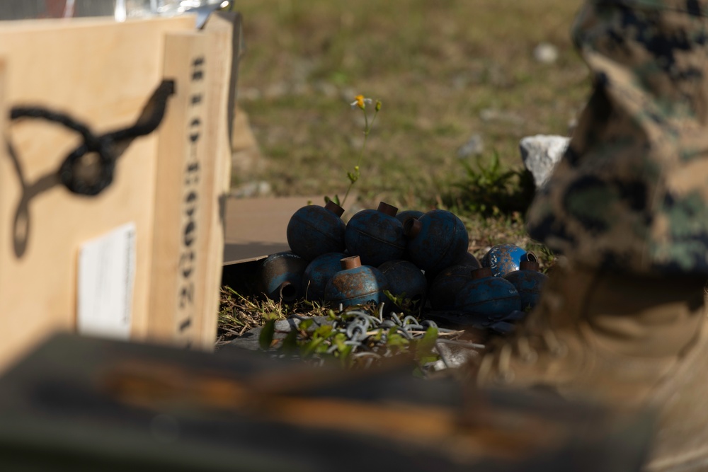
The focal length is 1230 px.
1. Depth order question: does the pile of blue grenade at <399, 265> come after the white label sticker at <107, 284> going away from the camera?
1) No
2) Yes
2) Yes
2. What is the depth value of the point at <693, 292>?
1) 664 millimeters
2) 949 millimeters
2) 949 millimeters
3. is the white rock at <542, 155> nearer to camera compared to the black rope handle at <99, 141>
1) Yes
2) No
2) No
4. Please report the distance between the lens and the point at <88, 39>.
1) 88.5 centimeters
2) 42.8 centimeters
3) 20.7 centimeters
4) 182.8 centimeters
1) 88.5 centimeters
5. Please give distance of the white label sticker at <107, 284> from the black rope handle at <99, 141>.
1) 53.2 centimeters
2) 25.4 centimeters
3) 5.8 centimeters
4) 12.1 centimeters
4) 12.1 centimeters
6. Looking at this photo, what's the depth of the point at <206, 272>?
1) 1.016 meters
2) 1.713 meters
1) 1.016 meters
